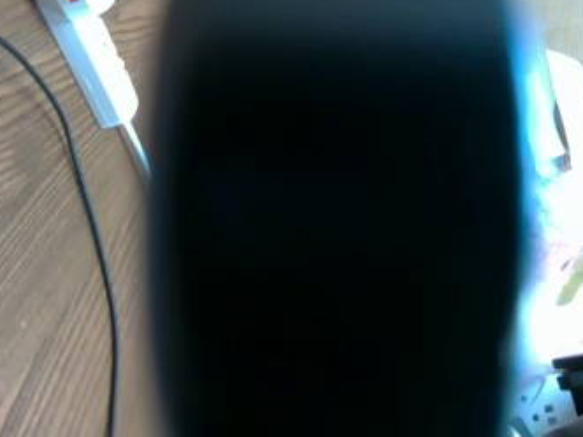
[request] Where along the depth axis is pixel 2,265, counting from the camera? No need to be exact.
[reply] 0.38 m
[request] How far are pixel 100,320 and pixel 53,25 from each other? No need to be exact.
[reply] 0.26 m
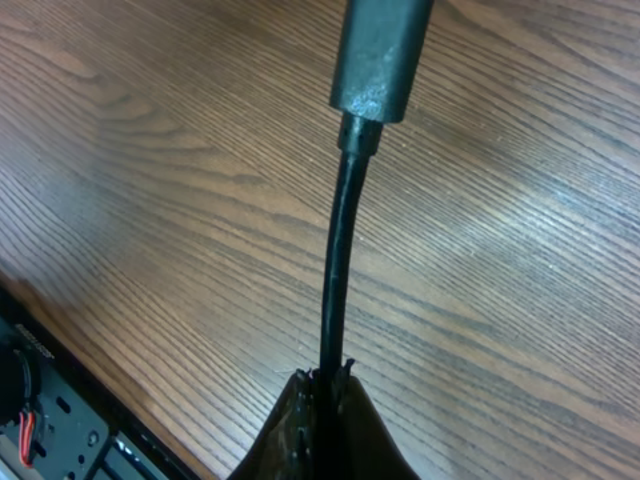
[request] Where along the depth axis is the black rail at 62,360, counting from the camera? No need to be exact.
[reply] 0.34 m
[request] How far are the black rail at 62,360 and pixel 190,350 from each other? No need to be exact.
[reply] 0.11 m
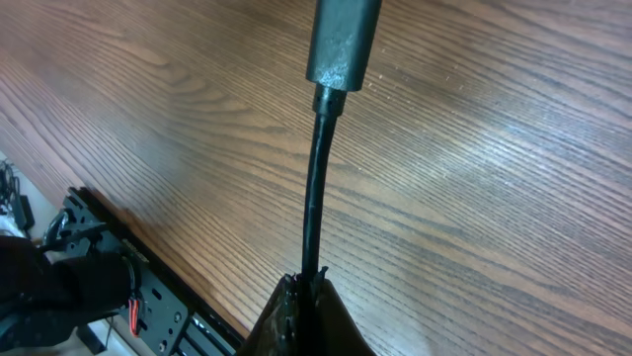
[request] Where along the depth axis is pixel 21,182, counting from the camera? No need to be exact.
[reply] 1.97 m
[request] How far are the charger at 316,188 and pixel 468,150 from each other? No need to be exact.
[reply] 0.20 m
